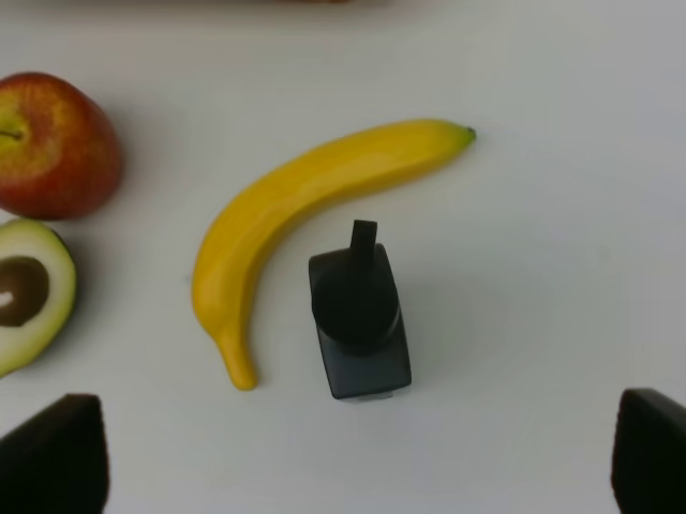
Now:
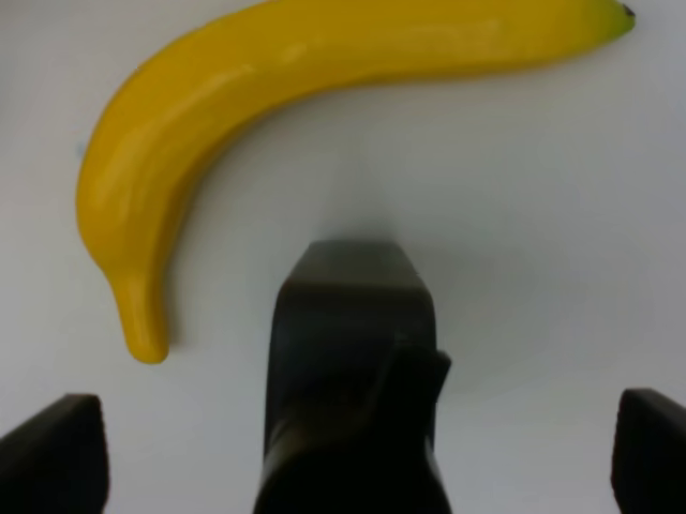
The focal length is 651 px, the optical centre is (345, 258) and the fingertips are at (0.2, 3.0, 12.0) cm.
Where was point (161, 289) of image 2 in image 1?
[246, 341]
